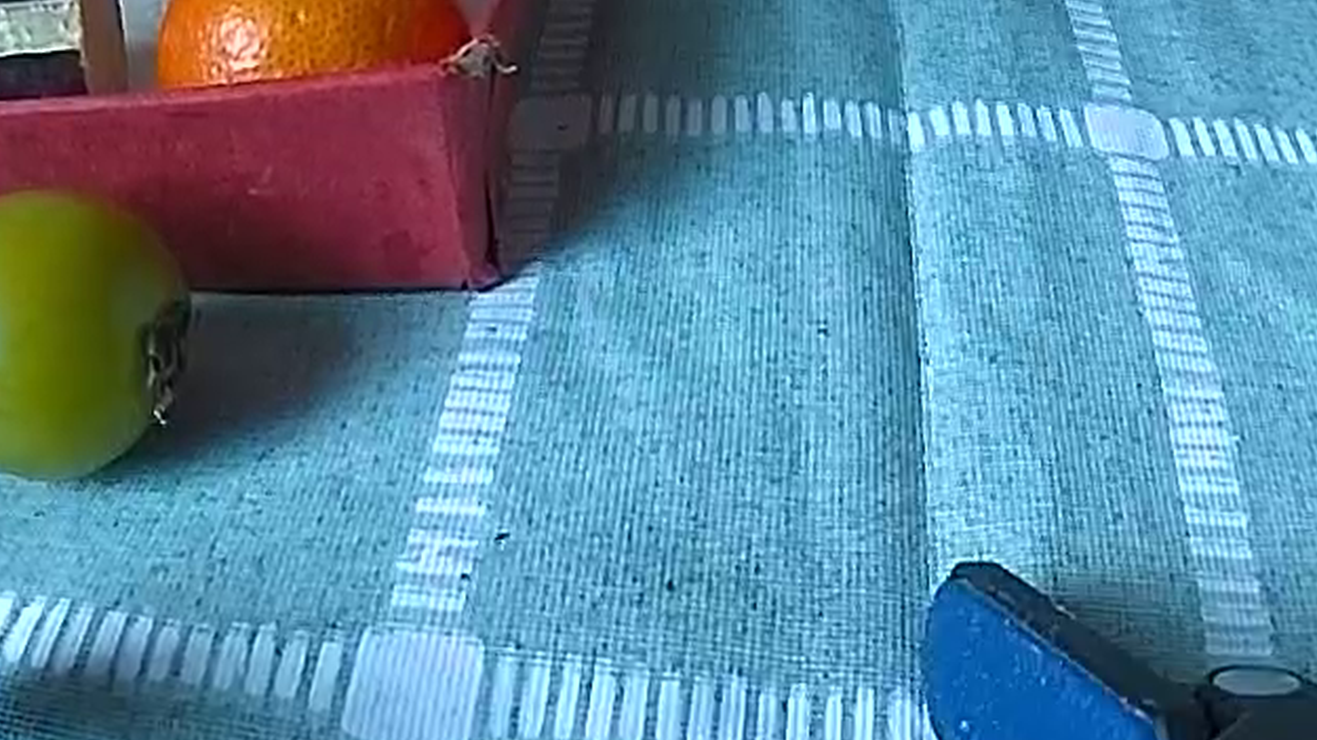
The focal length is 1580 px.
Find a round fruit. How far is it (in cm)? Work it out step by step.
Location: (41, 323)
Edges: (5, 469), (74, 195)
Span in the image = sqrt((74 - 5)^2 + (469 - 195)^2) = 283 px
True span ≈ 3.3 cm
Distance from the camera = focal length * true span / span in the image = 1580 * 3.3 / 283 = 18.4 cm
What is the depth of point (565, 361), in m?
0.194
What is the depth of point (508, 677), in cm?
15.8
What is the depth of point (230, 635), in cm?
16.3
